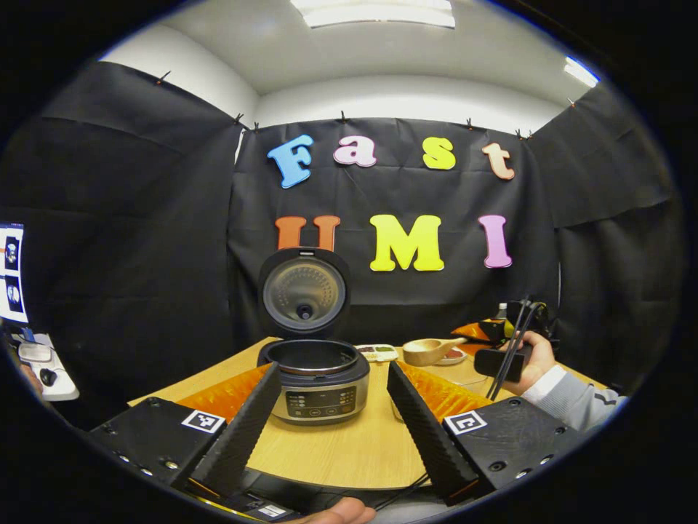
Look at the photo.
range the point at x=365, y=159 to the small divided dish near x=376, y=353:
97.5 centimeters.
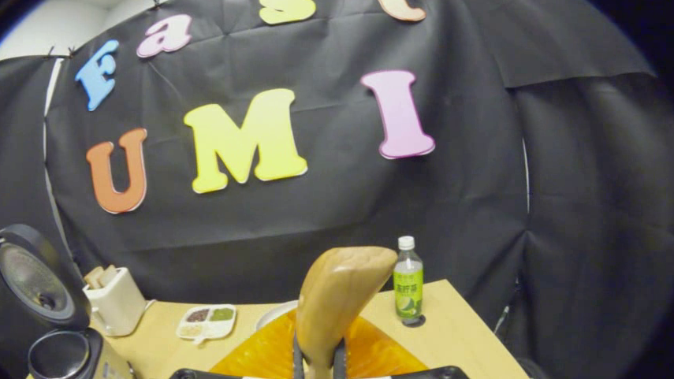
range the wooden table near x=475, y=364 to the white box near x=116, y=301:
85.3 centimeters.
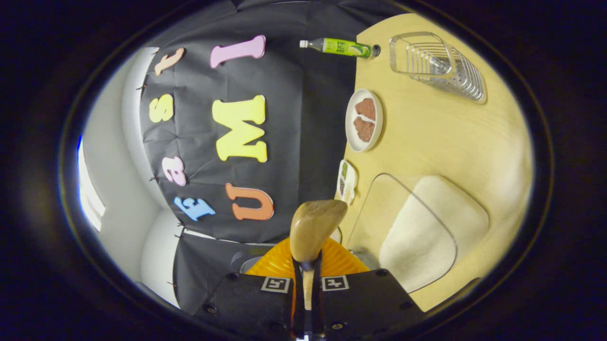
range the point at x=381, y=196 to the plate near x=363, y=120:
27.0 centimeters.
